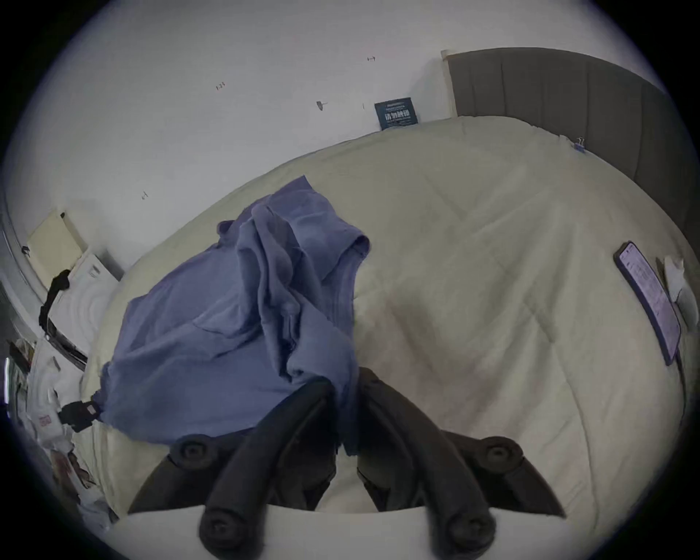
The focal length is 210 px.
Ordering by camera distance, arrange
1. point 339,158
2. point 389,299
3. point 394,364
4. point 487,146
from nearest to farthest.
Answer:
point 394,364 → point 389,299 → point 487,146 → point 339,158

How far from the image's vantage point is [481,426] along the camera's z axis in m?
0.091

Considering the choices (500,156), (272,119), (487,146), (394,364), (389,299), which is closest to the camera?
(394,364)

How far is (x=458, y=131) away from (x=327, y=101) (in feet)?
1.786

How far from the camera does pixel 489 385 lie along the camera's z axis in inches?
4.14

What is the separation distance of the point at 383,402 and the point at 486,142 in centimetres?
52.0

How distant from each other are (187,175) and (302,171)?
660 millimetres

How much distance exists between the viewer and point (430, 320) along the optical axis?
148 mm

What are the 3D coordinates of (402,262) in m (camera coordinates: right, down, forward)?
(0.050, -0.017, 0.192)

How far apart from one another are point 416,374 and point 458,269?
9.8 cm

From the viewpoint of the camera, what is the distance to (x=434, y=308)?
0.153m

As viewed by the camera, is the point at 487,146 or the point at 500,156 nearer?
the point at 500,156

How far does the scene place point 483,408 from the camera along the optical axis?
3.85 inches

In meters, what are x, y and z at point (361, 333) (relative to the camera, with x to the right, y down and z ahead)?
(0.009, 0.042, 0.159)

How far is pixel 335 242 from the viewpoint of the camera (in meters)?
0.200

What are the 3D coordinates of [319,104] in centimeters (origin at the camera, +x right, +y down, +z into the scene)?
(-12.4, -71.7, 63.6)

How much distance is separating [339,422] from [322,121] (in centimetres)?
95.2

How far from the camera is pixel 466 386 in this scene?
0.111 metres

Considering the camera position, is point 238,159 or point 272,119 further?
point 238,159

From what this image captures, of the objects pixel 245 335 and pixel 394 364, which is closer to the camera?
pixel 394 364

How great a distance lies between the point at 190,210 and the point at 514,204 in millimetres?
1188

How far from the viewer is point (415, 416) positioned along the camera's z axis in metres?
0.062

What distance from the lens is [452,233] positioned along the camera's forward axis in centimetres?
19.5
